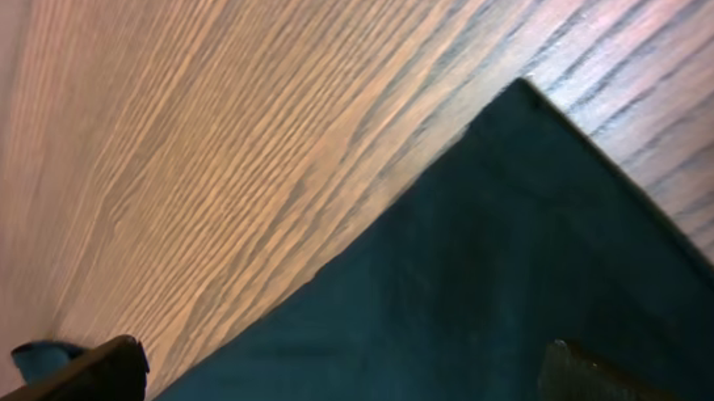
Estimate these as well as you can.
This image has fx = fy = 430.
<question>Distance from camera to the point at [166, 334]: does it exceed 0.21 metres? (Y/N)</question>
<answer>Y.</answer>
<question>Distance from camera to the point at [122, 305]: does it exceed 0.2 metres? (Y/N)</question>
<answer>Y.</answer>
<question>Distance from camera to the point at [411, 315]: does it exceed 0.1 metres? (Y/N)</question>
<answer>Y.</answer>
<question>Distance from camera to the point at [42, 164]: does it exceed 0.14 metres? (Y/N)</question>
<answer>Y.</answer>
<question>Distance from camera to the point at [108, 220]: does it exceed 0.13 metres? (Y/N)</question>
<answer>Y.</answer>
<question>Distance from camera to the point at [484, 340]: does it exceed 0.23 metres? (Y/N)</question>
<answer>N.</answer>
